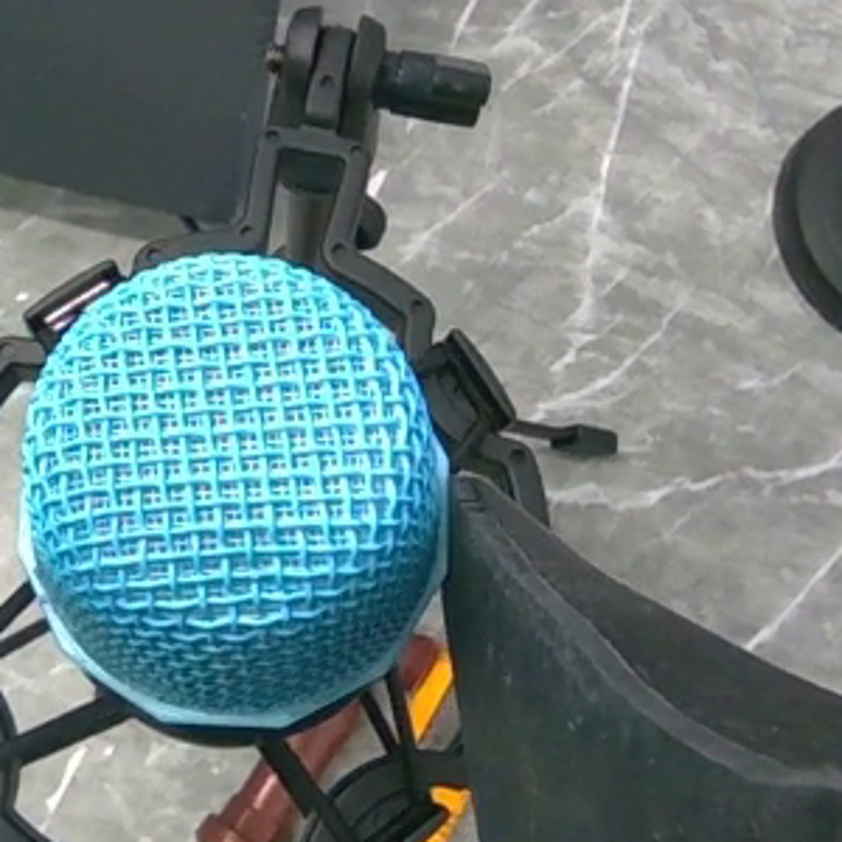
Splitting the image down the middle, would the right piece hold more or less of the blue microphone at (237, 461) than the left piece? less
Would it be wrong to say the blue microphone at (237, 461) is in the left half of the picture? no
